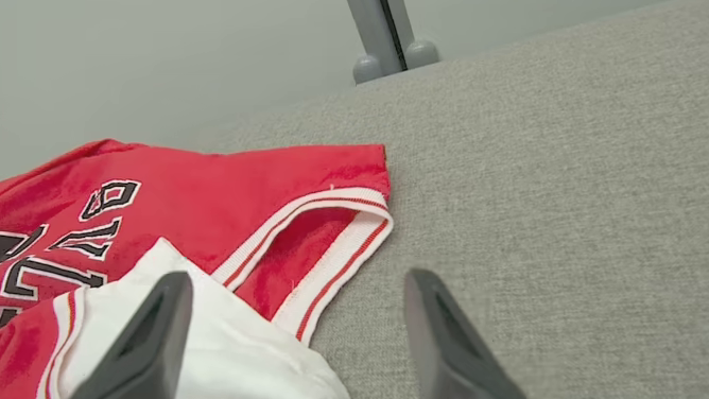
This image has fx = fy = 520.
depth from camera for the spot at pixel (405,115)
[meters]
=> Somewhere near 0.310 meters.
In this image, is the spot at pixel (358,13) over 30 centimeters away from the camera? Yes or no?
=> yes
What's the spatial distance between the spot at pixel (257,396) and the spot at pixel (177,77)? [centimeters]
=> About 64.4 centimeters apart.
